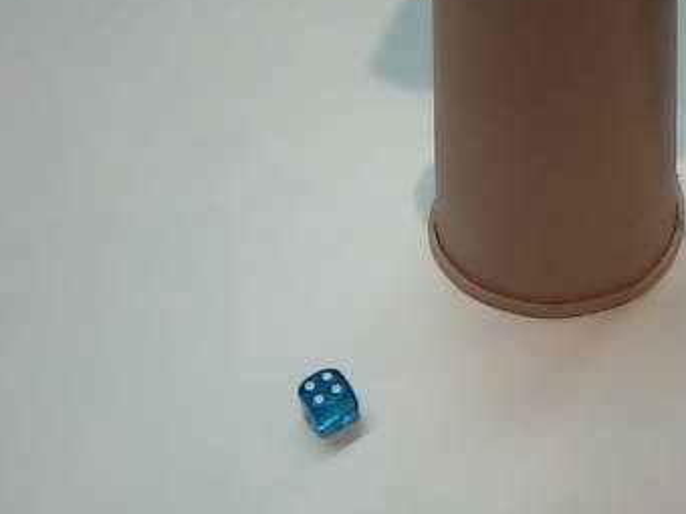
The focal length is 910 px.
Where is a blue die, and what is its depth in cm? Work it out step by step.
Position in the image: (329, 404)
Edge pixels: (318, 370), (339, 432)
Size in the image = √((339 − 318)² + (432 − 370)²) = 65 px
Actual size ≈ 1.6 cm
Distance from the camera = focal length × actual size ÷ size in the image = 910 × 1.6 ÷ 65 = 22.4 cm
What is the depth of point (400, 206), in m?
0.278
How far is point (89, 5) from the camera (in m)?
0.377
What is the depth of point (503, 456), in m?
0.217
